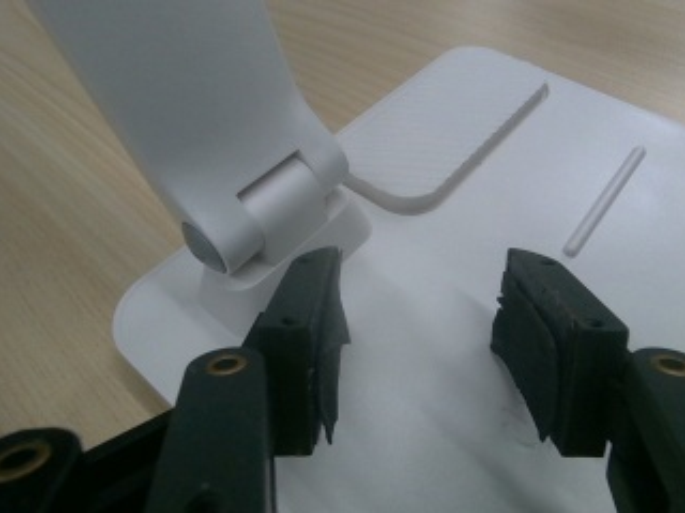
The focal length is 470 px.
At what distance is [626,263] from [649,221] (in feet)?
0.062

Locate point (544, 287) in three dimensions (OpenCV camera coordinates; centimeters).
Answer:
(3.4, 0.5, 7.5)

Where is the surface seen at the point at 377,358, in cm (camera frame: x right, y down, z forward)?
(0.8, 2.3, 10.7)

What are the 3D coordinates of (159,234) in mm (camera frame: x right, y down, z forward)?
(-60, -7, 159)

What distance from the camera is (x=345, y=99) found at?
0.200 metres

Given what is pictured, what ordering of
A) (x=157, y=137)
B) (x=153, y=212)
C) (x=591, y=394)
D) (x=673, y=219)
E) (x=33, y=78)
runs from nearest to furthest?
(x=591, y=394) < (x=157, y=137) < (x=673, y=219) < (x=153, y=212) < (x=33, y=78)

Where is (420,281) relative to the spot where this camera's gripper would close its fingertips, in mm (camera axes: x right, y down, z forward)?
(2, 0, 8)

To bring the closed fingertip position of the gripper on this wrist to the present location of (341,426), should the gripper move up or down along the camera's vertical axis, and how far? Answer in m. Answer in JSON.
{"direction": "down", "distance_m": 0.029}

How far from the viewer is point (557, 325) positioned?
6.9cm

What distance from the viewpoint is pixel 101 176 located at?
7.13 inches

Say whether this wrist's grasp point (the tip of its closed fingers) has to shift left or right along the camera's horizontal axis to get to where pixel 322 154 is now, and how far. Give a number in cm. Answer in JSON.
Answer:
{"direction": "left", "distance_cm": 2.2}

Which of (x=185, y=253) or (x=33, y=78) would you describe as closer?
(x=185, y=253)

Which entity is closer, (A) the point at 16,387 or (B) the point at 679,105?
(A) the point at 16,387

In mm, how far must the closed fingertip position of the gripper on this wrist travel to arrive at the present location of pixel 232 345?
46

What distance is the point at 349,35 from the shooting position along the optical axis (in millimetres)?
237

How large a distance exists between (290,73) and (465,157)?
0.063 meters

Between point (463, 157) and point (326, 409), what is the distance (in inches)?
3.70

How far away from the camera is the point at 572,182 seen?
13.6cm

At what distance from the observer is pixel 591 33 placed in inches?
8.78

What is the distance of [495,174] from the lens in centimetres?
14.0

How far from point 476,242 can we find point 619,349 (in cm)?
6.5

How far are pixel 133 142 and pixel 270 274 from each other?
39 millimetres

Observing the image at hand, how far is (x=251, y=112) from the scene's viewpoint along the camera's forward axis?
0.097 m

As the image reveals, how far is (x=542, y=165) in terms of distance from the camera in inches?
5.54

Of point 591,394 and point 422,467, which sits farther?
point 422,467

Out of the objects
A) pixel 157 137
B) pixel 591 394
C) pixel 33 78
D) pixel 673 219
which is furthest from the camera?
pixel 33 78

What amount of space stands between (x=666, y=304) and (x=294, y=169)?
0.318 ft
